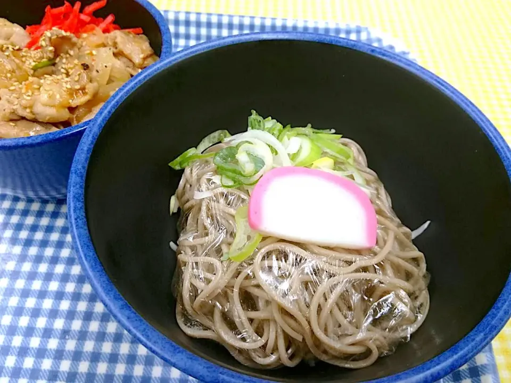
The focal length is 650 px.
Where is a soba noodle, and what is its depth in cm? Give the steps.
Location: (295, 283)
Opposite edges: (178, 257), (427, 310)
Span in the image = sqrt((427 - 178)^2 + (310 - 257)^2) = 255 px
Real span: about 10.5 cm
Depth = focal length * real span / span in the image = 650 * 10.5 / 255 = 26.8 cm
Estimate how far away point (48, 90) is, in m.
0.31
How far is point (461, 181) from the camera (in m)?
0.28
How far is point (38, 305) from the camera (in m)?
0.29
